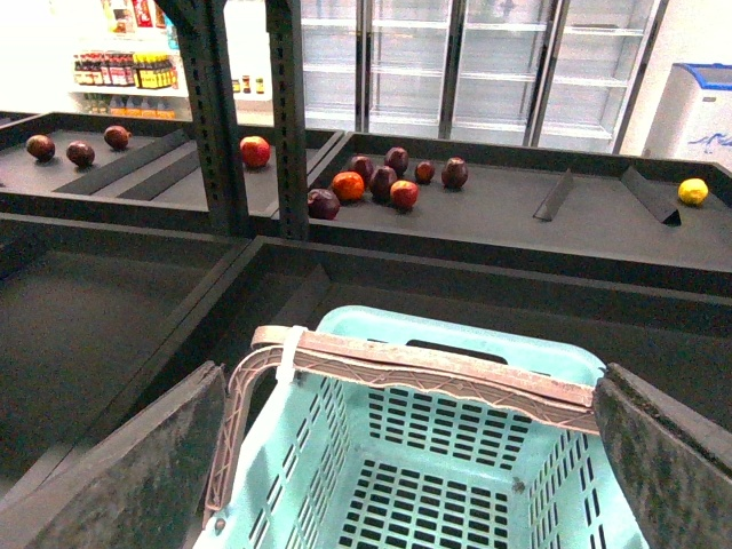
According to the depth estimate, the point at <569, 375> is 44.2 cm from the camera.
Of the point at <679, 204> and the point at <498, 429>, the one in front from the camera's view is the point at <498, 429>.
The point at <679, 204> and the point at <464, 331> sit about 117.3 cm from each other.
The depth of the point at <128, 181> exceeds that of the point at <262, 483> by 104.0 cm.
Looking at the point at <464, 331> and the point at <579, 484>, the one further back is the point at <464, 331>.
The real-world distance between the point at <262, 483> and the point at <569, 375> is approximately 29.9 cm.
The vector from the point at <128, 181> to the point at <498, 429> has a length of 132.1 cm.
